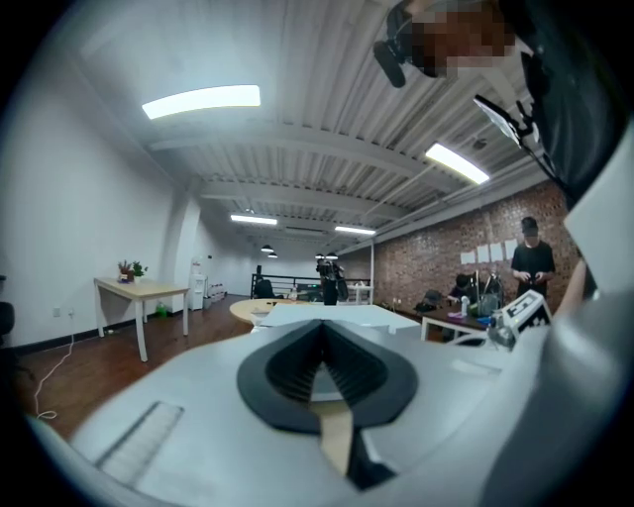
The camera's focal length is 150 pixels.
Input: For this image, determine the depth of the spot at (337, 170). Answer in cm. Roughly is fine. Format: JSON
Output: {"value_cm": 250}
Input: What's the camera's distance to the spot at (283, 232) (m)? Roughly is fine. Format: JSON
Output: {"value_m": 4.90}
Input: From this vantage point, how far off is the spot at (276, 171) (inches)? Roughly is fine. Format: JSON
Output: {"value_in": 101}
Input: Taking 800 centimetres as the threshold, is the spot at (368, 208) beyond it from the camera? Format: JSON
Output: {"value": false}
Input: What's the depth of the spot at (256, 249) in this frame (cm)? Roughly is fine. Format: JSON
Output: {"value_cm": 483}
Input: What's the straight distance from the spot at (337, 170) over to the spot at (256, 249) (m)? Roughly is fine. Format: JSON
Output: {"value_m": 3.66}
